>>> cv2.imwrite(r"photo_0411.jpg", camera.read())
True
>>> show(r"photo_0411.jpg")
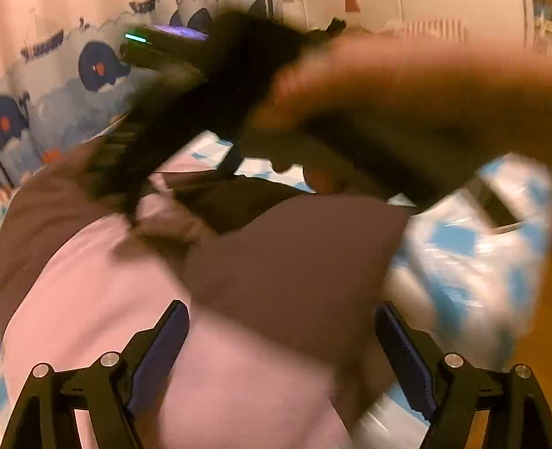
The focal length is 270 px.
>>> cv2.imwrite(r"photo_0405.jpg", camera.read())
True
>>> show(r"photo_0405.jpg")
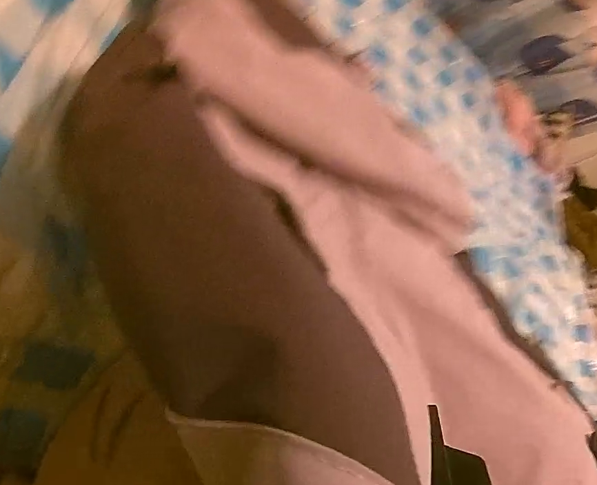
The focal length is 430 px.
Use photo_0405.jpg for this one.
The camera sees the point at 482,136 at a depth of 114.9 cm.
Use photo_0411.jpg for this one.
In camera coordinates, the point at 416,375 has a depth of 6.9 cm.
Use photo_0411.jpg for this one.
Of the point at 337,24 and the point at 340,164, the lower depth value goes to the point at 340,164.
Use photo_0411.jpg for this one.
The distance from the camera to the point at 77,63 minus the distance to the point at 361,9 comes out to -40.6 cm.
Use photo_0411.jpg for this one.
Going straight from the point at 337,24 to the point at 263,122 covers 164.5 cm.
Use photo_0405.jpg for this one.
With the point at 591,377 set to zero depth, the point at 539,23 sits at 16.7 cm.
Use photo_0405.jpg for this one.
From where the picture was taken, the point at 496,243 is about 88.2 cm away.
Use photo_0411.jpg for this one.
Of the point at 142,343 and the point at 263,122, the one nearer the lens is the point at 142,343.
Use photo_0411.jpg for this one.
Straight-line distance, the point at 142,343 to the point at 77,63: 118.1 cm.
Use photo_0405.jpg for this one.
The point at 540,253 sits 112.9 cm from the camera.
